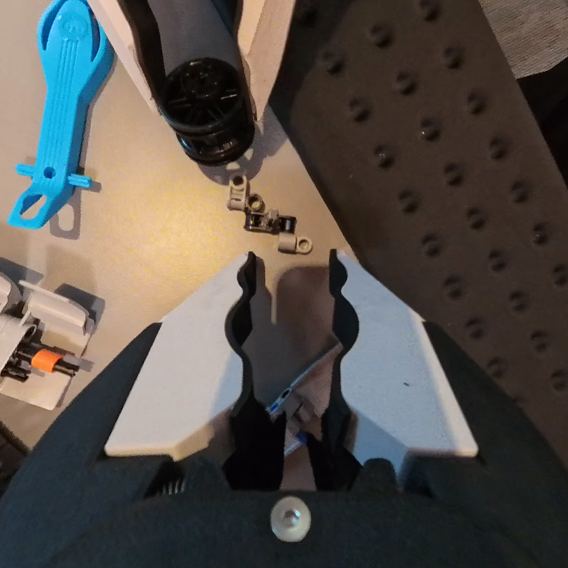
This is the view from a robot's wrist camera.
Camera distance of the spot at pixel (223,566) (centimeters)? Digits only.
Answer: 4.4
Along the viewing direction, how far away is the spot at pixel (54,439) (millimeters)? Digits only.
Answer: 65
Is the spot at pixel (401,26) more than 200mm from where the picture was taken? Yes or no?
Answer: no
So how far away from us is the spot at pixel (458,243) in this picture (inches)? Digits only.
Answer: 5.7
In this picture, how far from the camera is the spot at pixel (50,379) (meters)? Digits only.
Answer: 0.147
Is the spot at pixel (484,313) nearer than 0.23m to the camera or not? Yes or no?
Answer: yes
